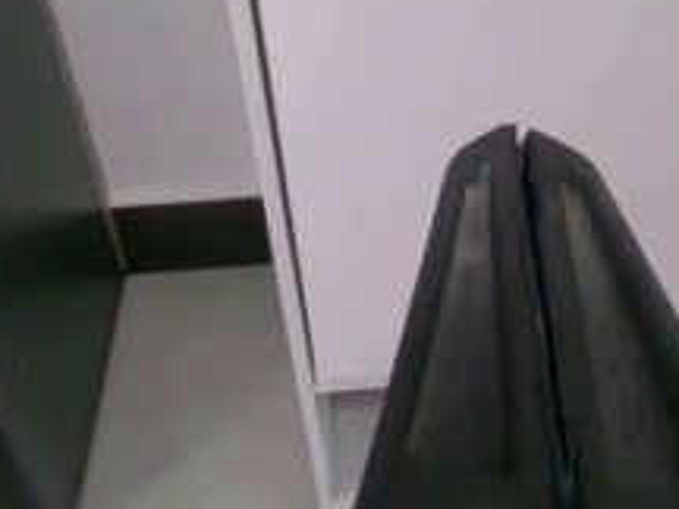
Prompt: delta depth the spot at (158, 183) vs the spot at (322, 450)? Round it. Reply in plain English.
Response: Around 20 cm, I think.

Prompt: delta depth the spot at (80, 1) vs the spot at (545, 89)? Round it. Reply in plain English.
Response: Around 29 cm, I think.

Prompt: Where along the depth axis is the spot at (92, 186), counting from the camera? Round it. Reply in plain English.
Response: 90 cm, roughly.

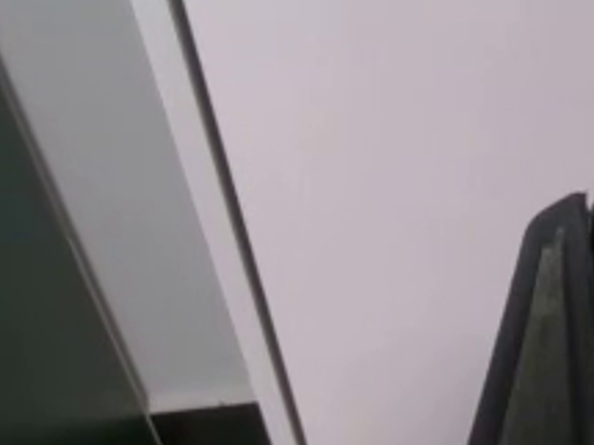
Prompt: delta depth the spot at (316, 393) vs the spot at (219, 114)? Round it. Reply in plain English.
Response: Around 8 cm, I think.

Prompt: Where along the depth axis is the spot at (529, 84), counting from the camera? Round it. Reply in plain English.
Response: 28 cm, roughly.

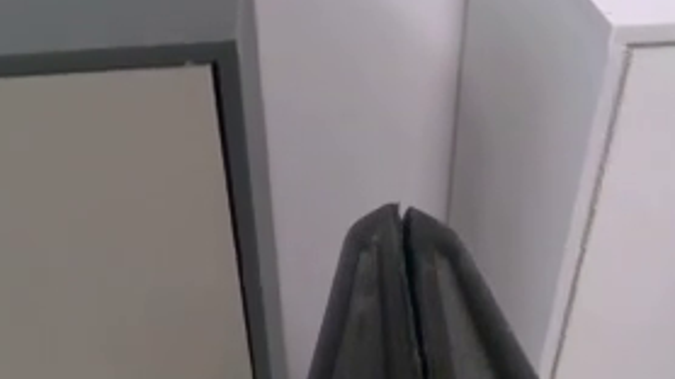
Prompt: delta depth the spot at (382, 20) vs the spot at (651, 207)? Round it. Reply in plain English.
Response: Around 24 cm, I think.

Prompt: Where along the depth axis is the spot at (205, 13), counting from the camera? Round it. Reply in plain English.
Response: 41 cm, roughly.

